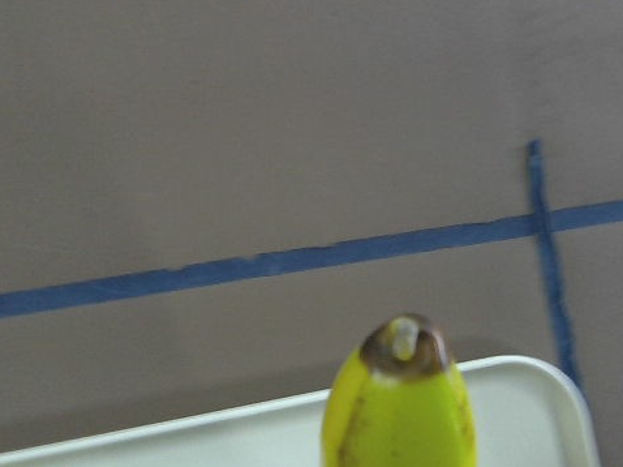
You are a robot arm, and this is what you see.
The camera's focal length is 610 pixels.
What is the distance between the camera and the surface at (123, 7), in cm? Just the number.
25.9
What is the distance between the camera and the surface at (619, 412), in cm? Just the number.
28.3
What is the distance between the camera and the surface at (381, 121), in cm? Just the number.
27.0
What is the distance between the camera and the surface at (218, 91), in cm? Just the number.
26.3
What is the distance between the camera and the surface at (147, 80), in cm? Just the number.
26.0
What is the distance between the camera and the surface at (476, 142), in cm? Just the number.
27.5
